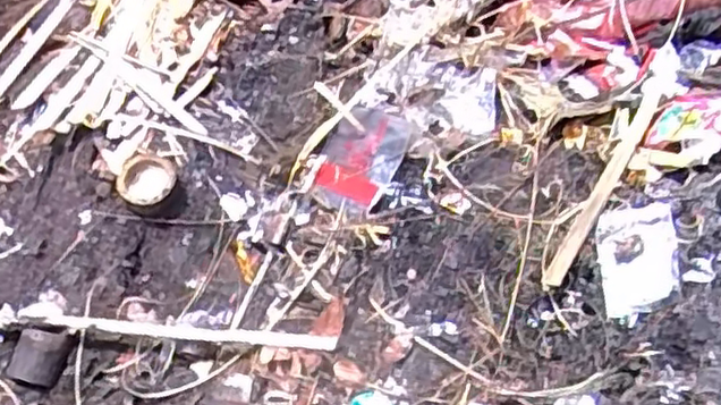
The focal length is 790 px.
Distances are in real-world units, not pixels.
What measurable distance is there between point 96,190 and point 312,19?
51.0 cm

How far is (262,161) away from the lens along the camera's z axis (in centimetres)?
120.2

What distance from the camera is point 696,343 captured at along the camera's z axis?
854 millimetres

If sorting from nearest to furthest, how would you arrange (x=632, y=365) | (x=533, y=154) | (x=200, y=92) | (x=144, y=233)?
(x=632, y=365), (x=533, y=154), (x=144, y=233), (x=200, y=92)

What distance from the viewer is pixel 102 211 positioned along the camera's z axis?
1189 mm

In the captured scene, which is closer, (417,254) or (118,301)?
(417,254)

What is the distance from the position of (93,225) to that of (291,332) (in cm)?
38.6

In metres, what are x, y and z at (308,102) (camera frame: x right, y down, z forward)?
(-0.084, -0.162, 1.276)

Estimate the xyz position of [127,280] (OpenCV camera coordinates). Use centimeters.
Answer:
(-33.9, 11.4, 113.3)

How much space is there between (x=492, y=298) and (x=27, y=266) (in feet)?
2.254

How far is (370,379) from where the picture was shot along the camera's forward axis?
946mm

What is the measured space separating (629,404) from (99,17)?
1.159 m

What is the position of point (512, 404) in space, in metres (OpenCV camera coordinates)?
(0.173, 0.229, 0.896)

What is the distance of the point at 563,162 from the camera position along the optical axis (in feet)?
3.440

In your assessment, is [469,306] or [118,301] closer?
[469,306]

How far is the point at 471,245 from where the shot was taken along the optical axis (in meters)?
0.983

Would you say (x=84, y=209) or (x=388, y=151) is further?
(x=84, y=209)

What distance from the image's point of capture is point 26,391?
1.023 m

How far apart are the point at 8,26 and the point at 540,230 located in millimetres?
1065

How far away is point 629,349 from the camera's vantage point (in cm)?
88.2

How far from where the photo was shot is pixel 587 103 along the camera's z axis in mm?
1098

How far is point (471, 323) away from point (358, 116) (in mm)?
370

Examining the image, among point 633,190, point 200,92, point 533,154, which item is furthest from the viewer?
point 200,92
